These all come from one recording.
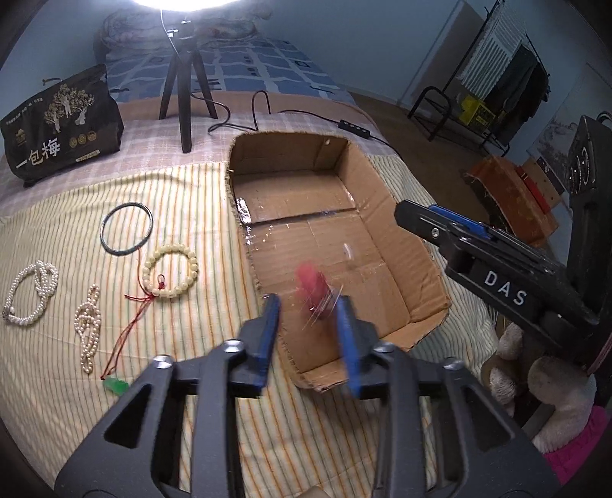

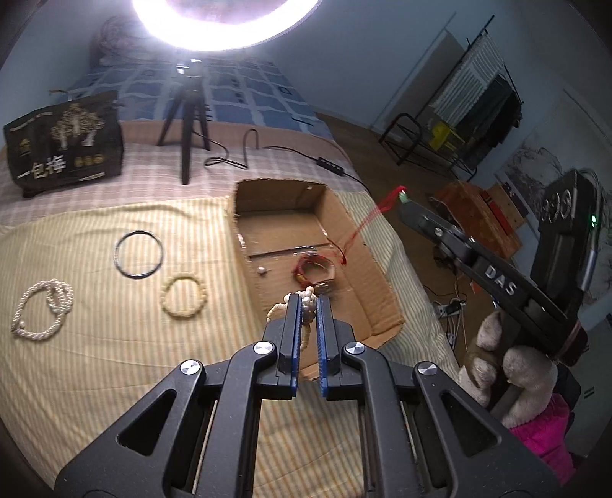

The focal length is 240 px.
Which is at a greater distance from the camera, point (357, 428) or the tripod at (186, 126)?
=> The tripod at (186, 126) is the farther one.
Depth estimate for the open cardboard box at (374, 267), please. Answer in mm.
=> It's roughly 329 millimetres from the lens.
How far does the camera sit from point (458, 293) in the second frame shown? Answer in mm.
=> Roughly 1098 millimetres from the viewpoint.
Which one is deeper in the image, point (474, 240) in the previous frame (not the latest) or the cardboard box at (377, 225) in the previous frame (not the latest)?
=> The farther one is the cardboard box at (377, 225) in the previous frame (not the latest).
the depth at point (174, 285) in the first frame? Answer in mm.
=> Depth: 197 millimetres.
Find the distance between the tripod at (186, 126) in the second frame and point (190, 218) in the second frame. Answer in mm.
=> roughly 148 millimetres
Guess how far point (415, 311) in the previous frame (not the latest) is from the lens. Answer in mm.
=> Around 243 millimetres.
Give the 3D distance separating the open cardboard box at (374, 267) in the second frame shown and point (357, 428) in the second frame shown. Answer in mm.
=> I get 231 millimetres.
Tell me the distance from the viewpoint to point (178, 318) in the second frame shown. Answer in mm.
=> It's about 229 millimetres away.
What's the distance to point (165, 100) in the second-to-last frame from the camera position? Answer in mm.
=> About 299 millimetres from the camera.
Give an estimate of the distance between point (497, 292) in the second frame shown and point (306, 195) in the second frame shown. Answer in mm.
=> I'd say 331 millimetres.
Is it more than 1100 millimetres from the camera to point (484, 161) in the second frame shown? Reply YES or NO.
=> YES
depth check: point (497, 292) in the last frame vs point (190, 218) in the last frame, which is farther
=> That's point (190, 218) in the last frame.
